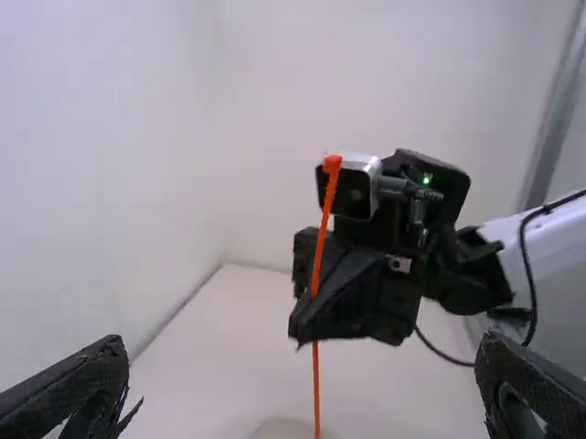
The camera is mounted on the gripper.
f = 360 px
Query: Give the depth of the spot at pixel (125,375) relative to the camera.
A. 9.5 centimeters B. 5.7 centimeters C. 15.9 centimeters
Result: A. 9.5 centimeters
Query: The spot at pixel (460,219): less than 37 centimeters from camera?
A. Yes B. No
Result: B. No
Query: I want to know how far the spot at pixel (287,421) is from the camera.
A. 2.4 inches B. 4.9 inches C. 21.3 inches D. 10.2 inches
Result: C. 21.3 inches
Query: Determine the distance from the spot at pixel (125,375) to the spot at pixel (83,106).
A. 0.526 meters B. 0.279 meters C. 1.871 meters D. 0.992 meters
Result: A. 0.526 meters
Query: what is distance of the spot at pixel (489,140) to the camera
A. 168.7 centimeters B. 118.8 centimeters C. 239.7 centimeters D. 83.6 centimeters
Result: D. 83.6 centimeters
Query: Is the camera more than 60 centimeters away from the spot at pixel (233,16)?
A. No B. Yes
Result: B. Yes
